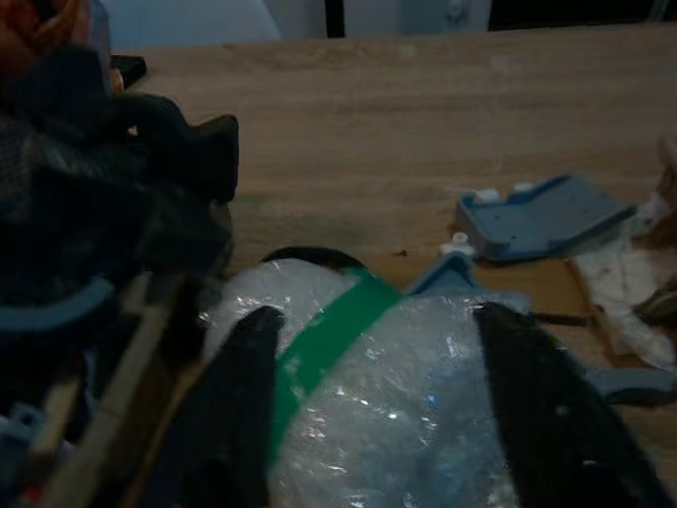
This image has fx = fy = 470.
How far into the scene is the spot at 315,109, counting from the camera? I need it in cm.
40.7 centimeters.
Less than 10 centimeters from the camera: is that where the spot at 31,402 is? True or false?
False.
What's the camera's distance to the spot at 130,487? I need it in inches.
7.2 inches.
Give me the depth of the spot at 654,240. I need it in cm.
24.4 centimeters.
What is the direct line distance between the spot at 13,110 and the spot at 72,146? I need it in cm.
3.4 centimeters.
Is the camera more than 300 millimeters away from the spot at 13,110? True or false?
False.
